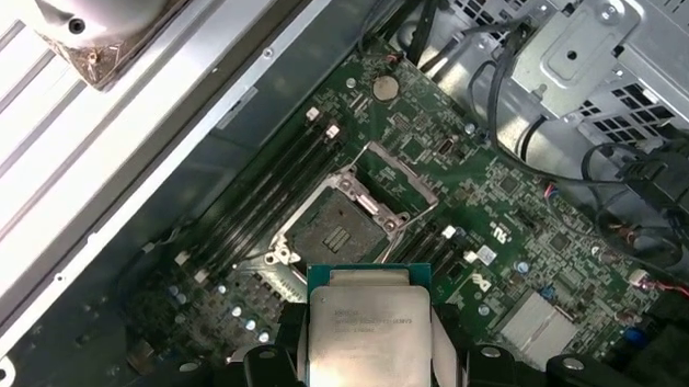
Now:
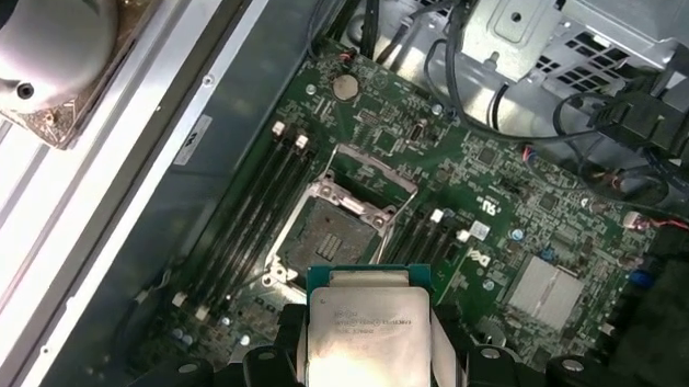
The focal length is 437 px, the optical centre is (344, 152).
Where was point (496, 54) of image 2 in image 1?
[544, 87]
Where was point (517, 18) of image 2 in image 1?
[572, 56]
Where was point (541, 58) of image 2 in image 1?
[585, 101]
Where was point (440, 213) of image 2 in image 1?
[453, 230]
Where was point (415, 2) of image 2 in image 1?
[470, 20]
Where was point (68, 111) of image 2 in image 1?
[112, 54]
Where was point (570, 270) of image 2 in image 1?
[566, 313]
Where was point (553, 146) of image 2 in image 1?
[576, 189]
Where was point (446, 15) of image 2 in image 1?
[498, 39]
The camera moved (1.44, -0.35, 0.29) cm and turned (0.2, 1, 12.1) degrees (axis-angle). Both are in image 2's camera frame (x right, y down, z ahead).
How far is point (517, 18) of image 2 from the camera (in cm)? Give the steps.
Same point in image 1: (572, 56)
Lens distortion: small
Without the rotation = (572, 56) rotated by (-0.2, -1, -12.1) degrees = (538, 14)
Shift in x = 538 − 517 = 21 px
Pixels from centre = 538 − 344 = 194 px
Depth = (focal length × move right − pixels from centre × move ahead) ÷ shift = (437 × 1.44 − 194 × 0.29) ÷ 21 = (629.28 − 56.26) ÷ 21 = 573.02 ÷ 21 = 27.3 cm
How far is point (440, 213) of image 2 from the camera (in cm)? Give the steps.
Same point in image 1: (453, 230)
Lens distortion: small
Without the rotation = (453, 230) rotated by (-0.2, -1, -12.1) degrees = (459, 208)
Shift in x = 459 − 440 = 19 px
Pixels from centre = 459 − 344 = 115 px
Depth = (focal length × move right − pixels from centre × move ahead) ÷ shift = (437 × 1.44 − 115 × 0.29) ÷ 19 = (629.28 − 33.35) ÷ 19 = 595.93 ÷ 19 = 31.4 cm
